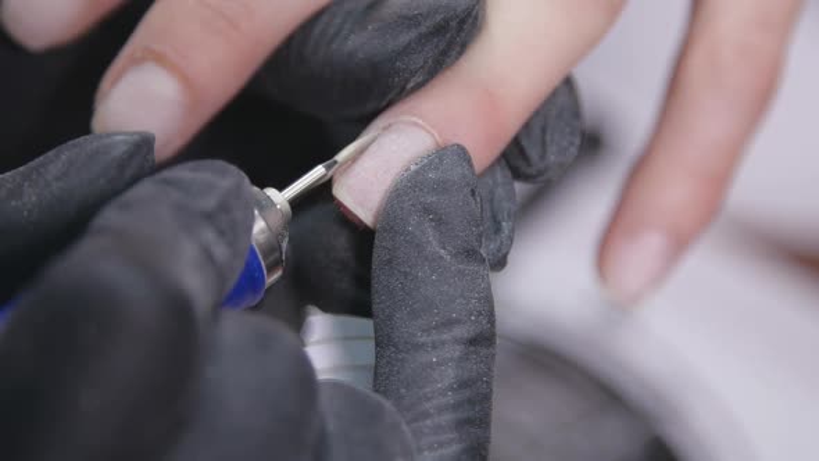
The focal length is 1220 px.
If you measured from the camera, how much farther would pixel column 753, row 332 be than pixel column 431, row 7? -> 5.6 cm
Which one is farther, camera-wise: the silver shaft of drill bit or pixel column 311, row 129? -> pixel column 311, row 129
the depth at pixel column 376, row 210? -> 13.8 cm
Find the real distance, not the image one, between pixel column 376, row 210 and the silver shaft of drill bit near column 328, row 168. -> 0.7 cm
Pixel column 431, row 7 to pixel column 753, row 332, how far? -> 8.9 cm
